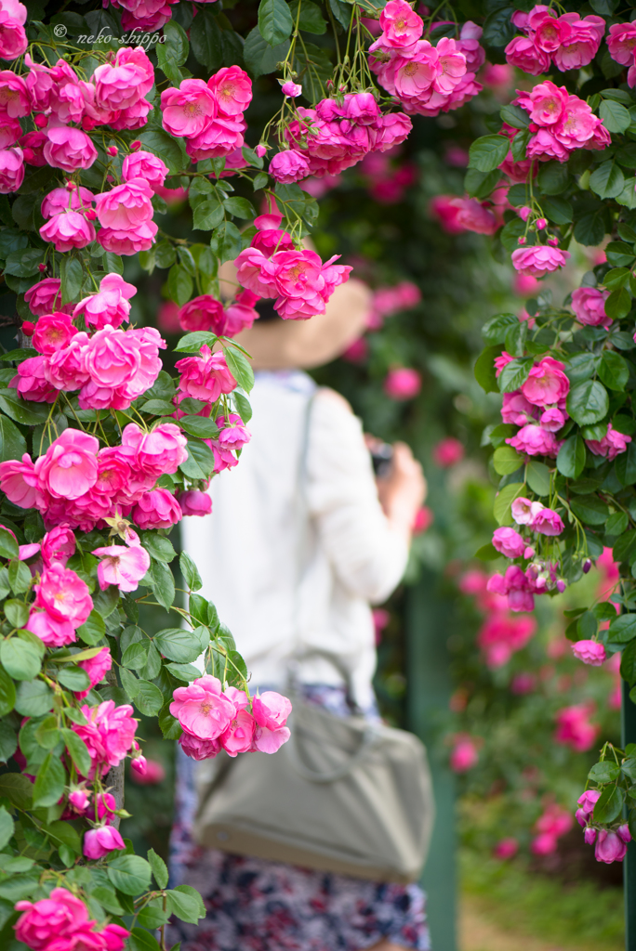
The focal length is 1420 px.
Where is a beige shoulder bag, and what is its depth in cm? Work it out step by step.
Location: (324, 797)
Opposite edges: (198, 793), (430, 801)
Size in the image = √((430 - 198)² + (801 - 793)²) = 232 px
Real size ≈ 35.5 cm
Distance = focal length · real size / size in the image = 1420 · 35.5 / 232 = 217.3 cm
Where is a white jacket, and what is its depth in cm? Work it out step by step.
Location: (299, 540)
Opposite edges: (287, 373), (308, 682)
Size in the image = √((308 - 287)² + (682 - 373)²) = 310 px
Real size ≈ 49.8 cm
Distance = focal length · real size / size in the image = 1420 · 49.8 / 310 = 228.1 cm
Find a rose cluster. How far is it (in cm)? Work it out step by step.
Location: (89, 356)
Opposite edges: (34, 346), (164, 348)
Size in the image = √((164 - 34)² + (348 - 346)²) = 130 px
Real size ≈ 13.5 cm
Distance = focal length · real size / size in the image = 1420 · 13.5 / 130 = 147.5 cm
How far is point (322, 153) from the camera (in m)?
1.579
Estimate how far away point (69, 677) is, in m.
1.446
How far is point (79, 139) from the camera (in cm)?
148.8
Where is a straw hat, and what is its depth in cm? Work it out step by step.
Location: (306, 332)
Opposite edges: (237, 341), (366, 316)
Size in the image = √((366 - 237)² + (341 - 316)²) = 131 px
Real size ≈ 22.6 cm
Distance = focal length · real size / size in the image = 1420 · 22.6 / 131 = 245.0 cm
